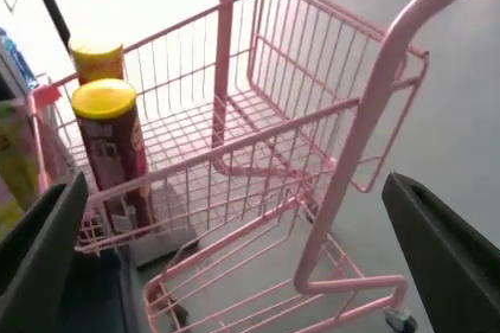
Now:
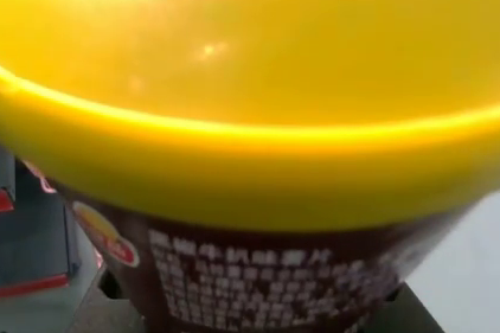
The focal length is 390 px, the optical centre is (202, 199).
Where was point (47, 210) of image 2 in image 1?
[105, 311]
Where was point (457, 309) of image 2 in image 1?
out of view
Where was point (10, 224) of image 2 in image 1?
out of view
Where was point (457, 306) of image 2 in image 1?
out of view
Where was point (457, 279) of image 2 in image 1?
out of view
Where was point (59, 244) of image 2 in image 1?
out of view
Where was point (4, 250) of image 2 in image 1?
out of view
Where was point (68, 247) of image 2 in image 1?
out of view
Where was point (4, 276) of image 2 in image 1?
out of view
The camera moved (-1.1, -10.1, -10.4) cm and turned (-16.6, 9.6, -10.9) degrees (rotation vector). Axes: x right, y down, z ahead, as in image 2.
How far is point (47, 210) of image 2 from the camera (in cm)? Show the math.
In image 1: (105, 311)
Lens distortion: small
Corrected for the turn = (105, 311) rotated by (16.6, -9.6, 10.9) degrees = (27, 172)
Parallax in y = 172 - 210 = -38 px
Pixels from centre = 172 - 199 = -27 px
Depth = (focal length * move down - pixels from centre * move ahead) / parallax = (390 * (-10.1) - (-27) * (-10.4)) / (-38) = (-3939 - 280.8) / (-38) = -4219.8 / (-38) = 111.0 cm
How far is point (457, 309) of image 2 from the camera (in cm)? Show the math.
In image 1: out of view, so can't triangulate
Depth ~ 121.1 cm
